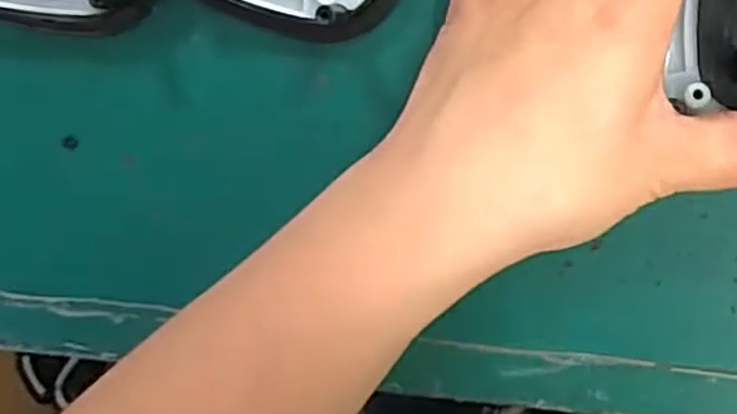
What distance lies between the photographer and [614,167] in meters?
0.202

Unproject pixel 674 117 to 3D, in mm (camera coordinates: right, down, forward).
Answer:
(86, -25, 207)

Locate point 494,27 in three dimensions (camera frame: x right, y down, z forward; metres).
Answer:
(0.036, -0.050, 0.212)

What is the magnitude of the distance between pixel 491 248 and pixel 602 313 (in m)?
0.071

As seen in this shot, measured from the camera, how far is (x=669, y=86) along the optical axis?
22.5 cm

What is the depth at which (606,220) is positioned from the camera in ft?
0.697

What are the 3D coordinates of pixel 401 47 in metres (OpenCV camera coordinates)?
(0.012, -0.055, 0.265)

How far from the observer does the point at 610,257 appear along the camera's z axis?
252 millimetres

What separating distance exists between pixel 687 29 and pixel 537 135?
7.3 centimetres

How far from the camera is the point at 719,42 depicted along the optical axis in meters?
0.225

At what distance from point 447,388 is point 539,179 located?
0.342 feet

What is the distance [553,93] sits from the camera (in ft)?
0.635

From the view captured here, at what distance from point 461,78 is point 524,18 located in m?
0.024

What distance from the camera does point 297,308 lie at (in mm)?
221

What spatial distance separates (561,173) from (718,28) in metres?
0.081

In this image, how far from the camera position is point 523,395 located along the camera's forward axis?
266 mm

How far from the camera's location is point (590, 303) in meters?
0.256
